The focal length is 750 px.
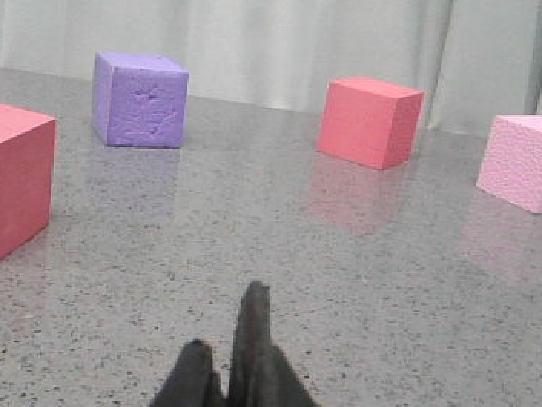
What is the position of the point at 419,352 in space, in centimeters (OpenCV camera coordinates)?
(6.7, 6.7, 34.2)

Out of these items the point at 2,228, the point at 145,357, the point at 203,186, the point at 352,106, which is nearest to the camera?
the point at 145,357

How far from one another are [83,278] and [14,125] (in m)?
0.082

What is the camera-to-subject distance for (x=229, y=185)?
1.720ft

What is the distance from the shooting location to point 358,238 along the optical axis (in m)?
0.465

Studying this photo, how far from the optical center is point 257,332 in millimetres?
109

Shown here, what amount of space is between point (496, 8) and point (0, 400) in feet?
2.117

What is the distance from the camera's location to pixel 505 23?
30.17 inches

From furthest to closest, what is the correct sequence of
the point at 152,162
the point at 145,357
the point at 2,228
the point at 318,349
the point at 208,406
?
1. the point at 152,162
2. the point at 2,228
3. the point at 318,349
4. the point at 145,357
5. the point at 208,406

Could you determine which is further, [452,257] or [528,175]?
[528,175]

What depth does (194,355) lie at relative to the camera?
112 millimetres

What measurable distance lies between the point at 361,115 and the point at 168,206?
0.718ft

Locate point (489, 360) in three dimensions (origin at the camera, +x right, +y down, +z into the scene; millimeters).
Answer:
(99, 71, 347)

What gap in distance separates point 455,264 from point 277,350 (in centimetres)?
36.3

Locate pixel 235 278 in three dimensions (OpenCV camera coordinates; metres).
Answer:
(-0.018, 0.038, 0.383)

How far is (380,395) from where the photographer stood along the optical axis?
0.303 metres

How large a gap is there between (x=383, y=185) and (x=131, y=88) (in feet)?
0.669

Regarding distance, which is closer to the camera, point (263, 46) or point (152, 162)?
point (152, 162)

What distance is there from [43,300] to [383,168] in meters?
0.356

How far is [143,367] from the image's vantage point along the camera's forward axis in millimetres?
293

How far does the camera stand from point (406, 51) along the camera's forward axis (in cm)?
77.6

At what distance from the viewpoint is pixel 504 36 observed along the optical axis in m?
0.771
